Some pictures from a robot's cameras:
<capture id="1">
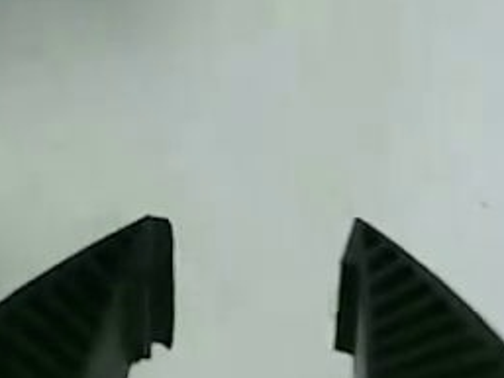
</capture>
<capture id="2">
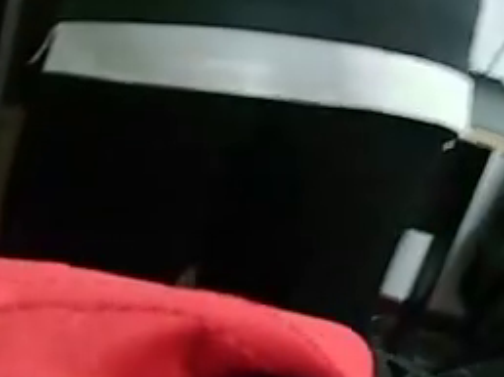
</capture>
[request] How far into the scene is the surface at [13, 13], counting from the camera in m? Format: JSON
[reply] {"estimate_m": 1.270}
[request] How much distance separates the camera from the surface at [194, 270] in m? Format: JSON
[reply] {"estimate_m": 0.865}
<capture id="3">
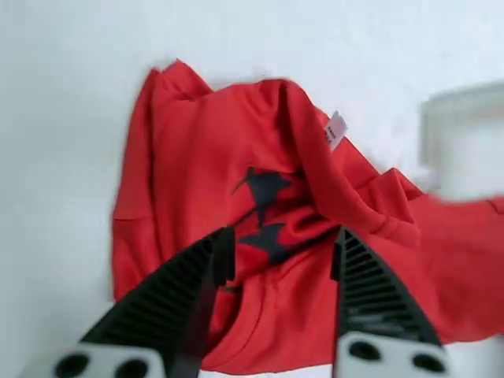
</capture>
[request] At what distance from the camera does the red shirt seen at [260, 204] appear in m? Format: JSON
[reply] {"estimate_m": 0.232}
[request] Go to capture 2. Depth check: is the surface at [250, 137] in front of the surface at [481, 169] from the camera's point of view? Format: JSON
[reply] {"estimate": true}
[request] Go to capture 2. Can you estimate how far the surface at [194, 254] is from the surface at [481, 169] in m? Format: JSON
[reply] {"estimate_m": 1.134}
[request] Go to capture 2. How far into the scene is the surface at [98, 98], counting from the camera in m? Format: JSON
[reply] {"estimate_m": 0.757}
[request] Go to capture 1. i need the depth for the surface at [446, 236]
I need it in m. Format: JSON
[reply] {"estimate_m": 0.187}
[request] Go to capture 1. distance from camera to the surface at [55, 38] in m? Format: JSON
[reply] {"estimate_m": 0.168}
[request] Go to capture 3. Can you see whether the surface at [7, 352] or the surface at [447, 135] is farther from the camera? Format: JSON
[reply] {"estimate": "surface at [7, 352]"}
